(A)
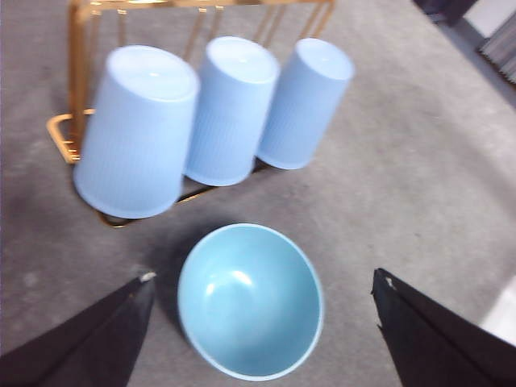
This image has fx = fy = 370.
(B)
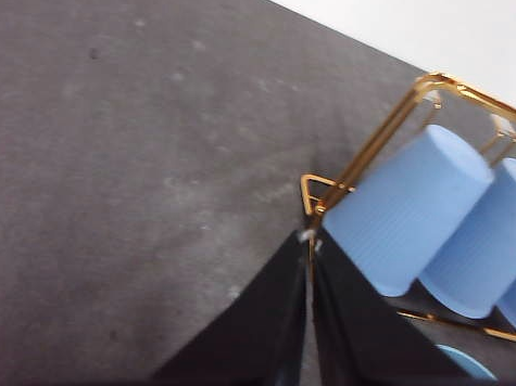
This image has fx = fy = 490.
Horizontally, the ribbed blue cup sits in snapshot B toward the right.
